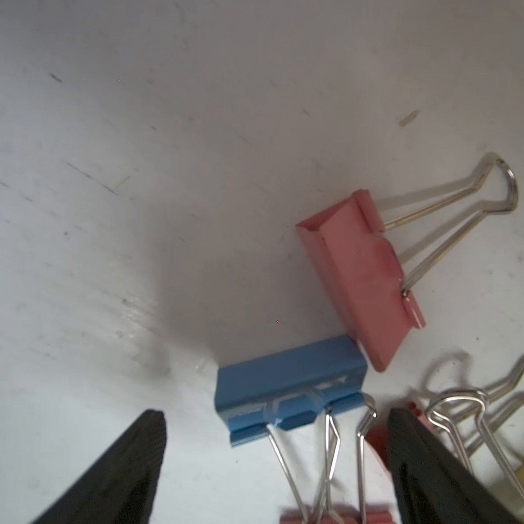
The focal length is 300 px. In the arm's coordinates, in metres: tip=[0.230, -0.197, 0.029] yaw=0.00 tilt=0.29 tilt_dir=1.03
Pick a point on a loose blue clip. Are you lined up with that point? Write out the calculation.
Loose blue clip: at (289, 387)
Where the gripper would land: (275, 405)
Offset right in the picture ≈ 0.005 m
Offset up in the picture ≈ 0.005 m
Picture right, in the arm's axes = (cos(yaw), sin(yaw)) = (cos(0.00), sin(0.00)) = (1.000, 0.000)
Picture up, in the arm's axes = (-sin(yaw), cos(yaw)) = (0.000, 1.000)
Move = offset right × picture right + offset up × picture up = 0.005 × (1.000, 0.000) + 0.005 × (0.000, 1.000) = (0.005, 0.005) m
Target = tip + move = (0.230, -0.197) + (0.005, 0.005) = (0.235, -0.192) m
Distance to move = √(0.005² + 0.005²) = 0.007 m
Lined up (within 0.02 m)? 0.007 < 0.02, so yes
